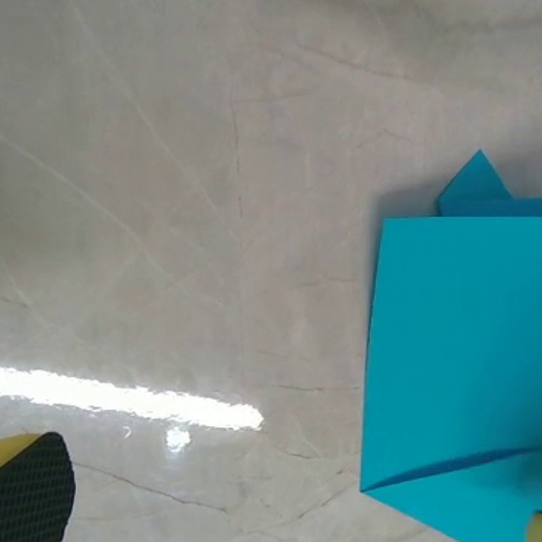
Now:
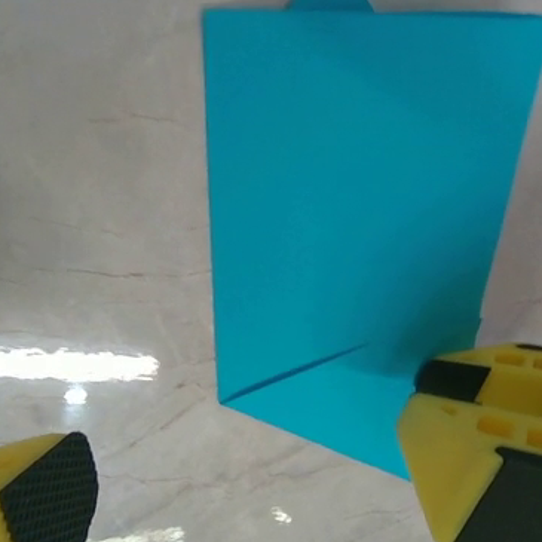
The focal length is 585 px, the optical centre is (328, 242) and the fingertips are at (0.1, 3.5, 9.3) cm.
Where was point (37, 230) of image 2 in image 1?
[260, 359]
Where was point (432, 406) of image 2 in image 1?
out of view
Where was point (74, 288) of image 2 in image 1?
[277, 399]
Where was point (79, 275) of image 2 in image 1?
[281, 389]
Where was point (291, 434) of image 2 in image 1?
[415, 520]
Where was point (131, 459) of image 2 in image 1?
[298, 527]
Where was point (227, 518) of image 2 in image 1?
out of view
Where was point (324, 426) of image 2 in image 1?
[444, 513]
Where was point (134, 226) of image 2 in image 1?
[322, 354]
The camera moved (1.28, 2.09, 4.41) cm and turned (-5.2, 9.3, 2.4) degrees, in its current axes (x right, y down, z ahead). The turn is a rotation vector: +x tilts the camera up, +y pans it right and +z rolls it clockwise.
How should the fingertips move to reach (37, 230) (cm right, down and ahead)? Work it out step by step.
Same point in image 1: (260, 359)
Lens distortion: small
Without the rotation = (260, 359) rotated by (5.2, -9.3, -2.4) degrees = (167, 312)
Parallax in x = 167 - 37 = 130 px
Pixels from centre = 167 - 328 = -161 px
Depth = (focal length * move right - pixels from centre * move ahead) / parallax = (585 * 1.28 - (-161) * 4.41) / 130 = (748.8 - (-710.01)) / 130 = 1458.81 / 130 = 11.2 cm
Right of the camera = (x - centre x) * depth / focal length = (37 - 328) * 11.2 / 585 = -5.6 cm
Down from the camera = (y - centre y) * depth / focal length = (230 - 242) * 11.2 / 585 = -0.2 cm
From the fingertips = (right, down, depth) - fingertips = (-5.6, -0.2, 11.2) - (0.1, 3.5, 9.3) = (-5.7, -3.7, 1.9) cm
Would closing now pinch that exact spot? no
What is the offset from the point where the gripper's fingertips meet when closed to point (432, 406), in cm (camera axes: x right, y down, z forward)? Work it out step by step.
Same point in image 1: out of view, so can't triangulate
Estimated depth: about 17.2 cm
Right of the camera = (x - centre x) * depth / focal length = (432 - 328) * 17.2 / 585 = 3.1 cm
Down from the camera = (y - centre y) * depth / focal length = (406 - 242) * 17.2 / 585 = 4.8 cm
From the fingertips = (right, down, depth) - fingertips = (3.1, 4.8, 17.2) - (0.1, 3.5, 9.3) = (3.0, 1.3, 7.9) cm
Would closing now pinch that exact spot? no
